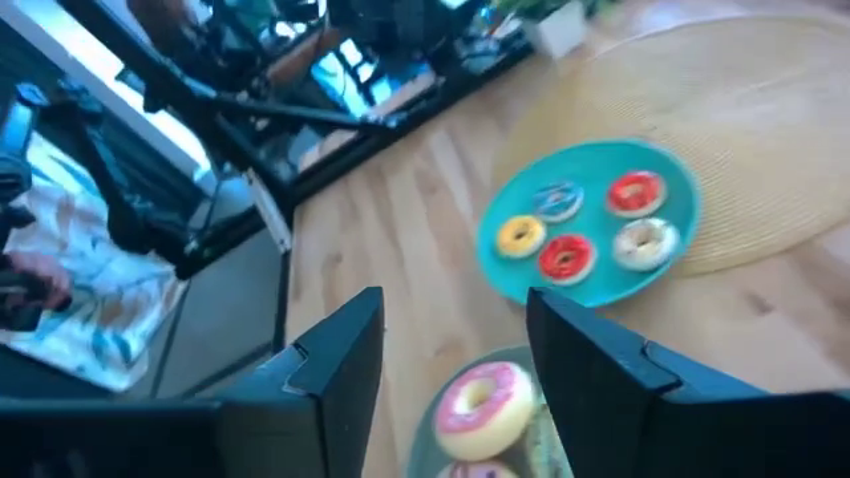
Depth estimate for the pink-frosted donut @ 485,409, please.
0.302 m

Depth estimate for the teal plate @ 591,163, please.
0.446 m

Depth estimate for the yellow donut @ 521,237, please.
0.433 m

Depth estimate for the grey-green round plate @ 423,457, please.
0.349 m

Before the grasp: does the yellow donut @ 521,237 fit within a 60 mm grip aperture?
Yes

